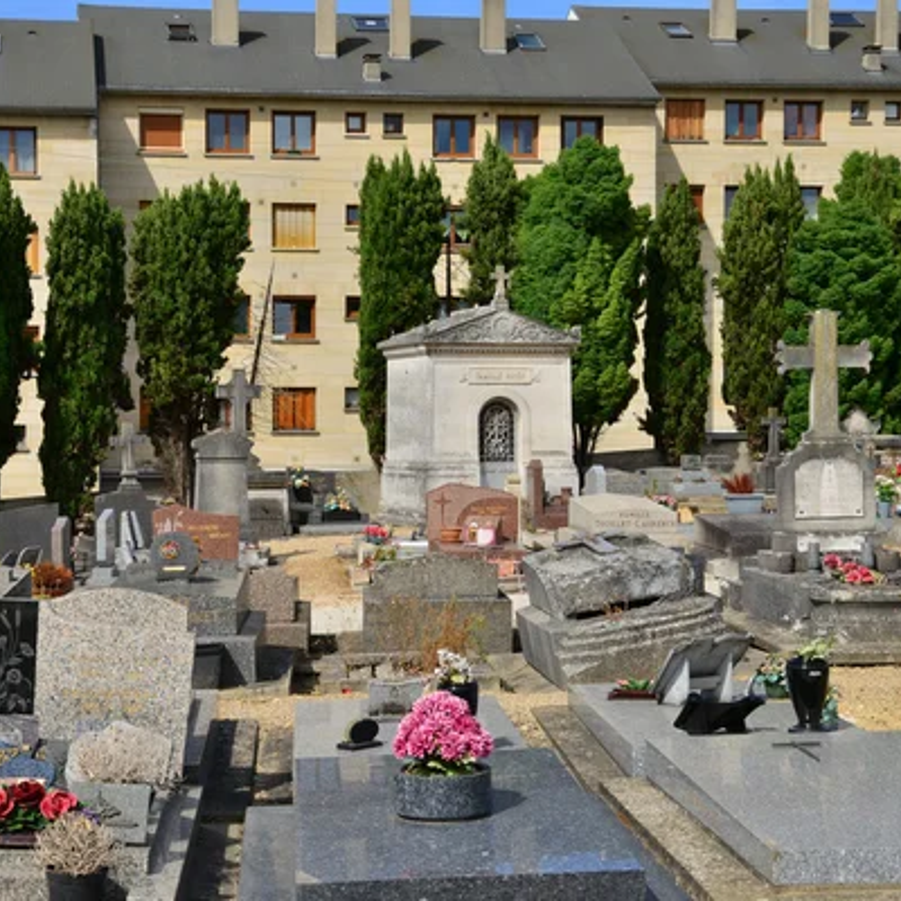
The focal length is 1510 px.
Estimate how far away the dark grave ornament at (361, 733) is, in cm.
835.2
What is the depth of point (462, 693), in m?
9.445
